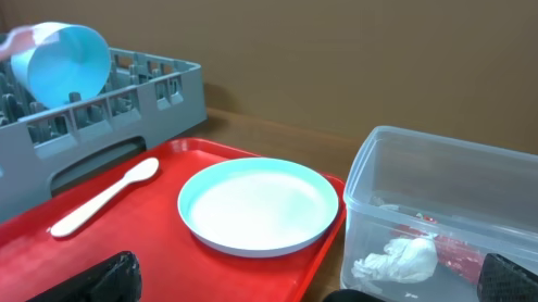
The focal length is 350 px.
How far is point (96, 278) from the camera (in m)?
0.076
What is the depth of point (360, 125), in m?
0.619
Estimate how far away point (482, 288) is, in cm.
9.4
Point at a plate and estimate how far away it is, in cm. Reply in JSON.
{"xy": [259, 202], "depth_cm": 42.9}
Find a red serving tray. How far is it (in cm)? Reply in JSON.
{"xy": [215, 293], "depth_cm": 30.5}
